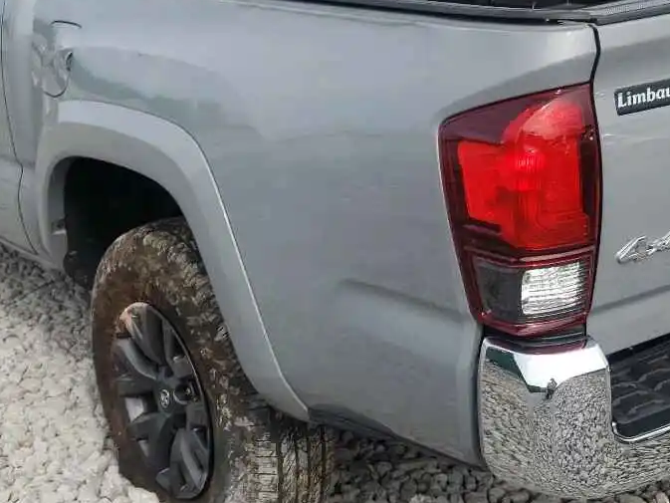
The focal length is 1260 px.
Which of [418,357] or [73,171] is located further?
[73,171]

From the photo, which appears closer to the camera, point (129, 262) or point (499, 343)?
point (499, 343)

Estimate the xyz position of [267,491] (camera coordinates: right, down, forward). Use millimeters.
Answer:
(-167, 593, 3166)

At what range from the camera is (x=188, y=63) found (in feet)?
9.58

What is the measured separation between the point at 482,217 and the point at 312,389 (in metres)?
0.70

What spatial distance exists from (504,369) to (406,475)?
1454 mm

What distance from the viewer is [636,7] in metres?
2.27

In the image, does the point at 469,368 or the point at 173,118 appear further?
the point at 173,118

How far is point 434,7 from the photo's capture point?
2.36m

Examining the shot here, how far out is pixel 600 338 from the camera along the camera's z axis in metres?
2.38

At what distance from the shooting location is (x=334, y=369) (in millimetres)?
2701

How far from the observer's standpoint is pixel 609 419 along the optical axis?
7.73 feet

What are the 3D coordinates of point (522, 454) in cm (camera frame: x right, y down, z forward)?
(35, 38, 238)

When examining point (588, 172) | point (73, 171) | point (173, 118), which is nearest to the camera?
point (588, 172)

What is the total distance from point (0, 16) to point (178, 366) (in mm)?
1209

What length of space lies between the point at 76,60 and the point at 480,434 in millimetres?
1587

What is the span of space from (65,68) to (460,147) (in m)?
1.50

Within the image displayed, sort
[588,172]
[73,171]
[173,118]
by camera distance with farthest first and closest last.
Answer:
1. [73,171]
2. [173,118]
3. [588,172]

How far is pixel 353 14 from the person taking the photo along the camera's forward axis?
99.3 inches

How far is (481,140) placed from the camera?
2.24 meters

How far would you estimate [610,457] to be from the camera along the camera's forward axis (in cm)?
238

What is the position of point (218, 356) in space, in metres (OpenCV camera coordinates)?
(-0.28, 0.25, 3.08)

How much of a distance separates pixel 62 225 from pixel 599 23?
6.56 ft
